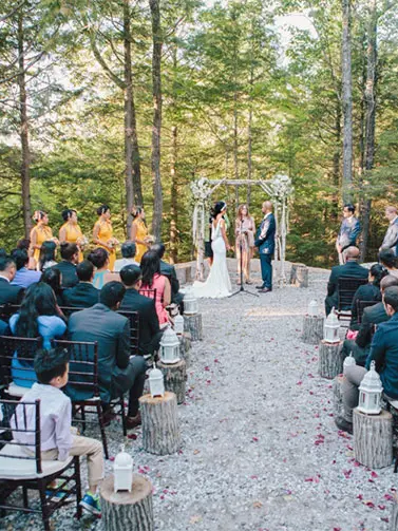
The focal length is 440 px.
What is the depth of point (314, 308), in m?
6.750
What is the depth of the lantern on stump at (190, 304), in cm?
687.5
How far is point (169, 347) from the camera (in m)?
4.410
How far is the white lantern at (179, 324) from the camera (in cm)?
520.3
